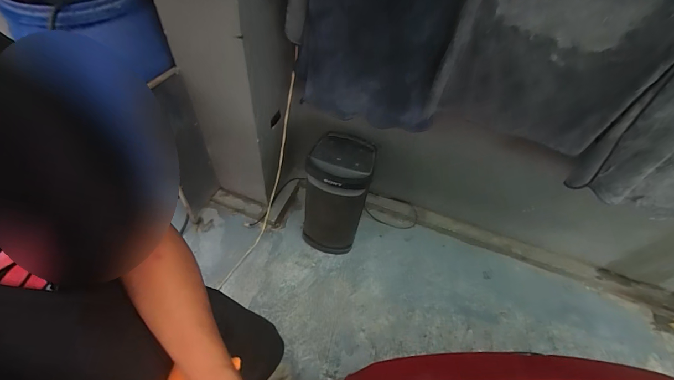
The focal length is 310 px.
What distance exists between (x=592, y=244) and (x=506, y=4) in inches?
53.81

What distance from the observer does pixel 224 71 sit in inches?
45.67

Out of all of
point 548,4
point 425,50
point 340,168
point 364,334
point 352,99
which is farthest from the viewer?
point 364,334

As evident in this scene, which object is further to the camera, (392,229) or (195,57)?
(392,229)

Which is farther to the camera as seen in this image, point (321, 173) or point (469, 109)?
point (321, 173)

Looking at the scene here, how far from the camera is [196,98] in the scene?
1306 mm

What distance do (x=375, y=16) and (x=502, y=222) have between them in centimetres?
132.9

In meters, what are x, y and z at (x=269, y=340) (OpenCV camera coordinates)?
(-0.172, 0.383, 0.788)

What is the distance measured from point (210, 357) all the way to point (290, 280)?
1272 millimetres

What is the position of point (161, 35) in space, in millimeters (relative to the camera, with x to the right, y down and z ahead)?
(-629, -551, 1110)

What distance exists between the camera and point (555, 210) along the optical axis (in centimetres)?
150.6

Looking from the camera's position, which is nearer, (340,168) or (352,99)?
(352,99)

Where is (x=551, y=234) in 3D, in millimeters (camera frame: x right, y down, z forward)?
(1102, 228, 1590)

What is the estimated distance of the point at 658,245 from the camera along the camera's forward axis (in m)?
1.401

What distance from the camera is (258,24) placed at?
3.503ft

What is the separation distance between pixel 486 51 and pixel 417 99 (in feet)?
0.880

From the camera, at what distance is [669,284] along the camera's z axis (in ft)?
5.220

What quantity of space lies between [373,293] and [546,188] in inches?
38.31

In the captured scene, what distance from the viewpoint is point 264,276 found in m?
1.597

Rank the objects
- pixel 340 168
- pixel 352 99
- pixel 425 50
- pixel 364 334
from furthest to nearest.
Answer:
pixel 364 334
pixel 340 168
pixel 352 99
pixel 425 50

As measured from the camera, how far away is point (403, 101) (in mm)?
1072

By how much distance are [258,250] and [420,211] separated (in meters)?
0.943

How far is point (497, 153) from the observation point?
1.436 m
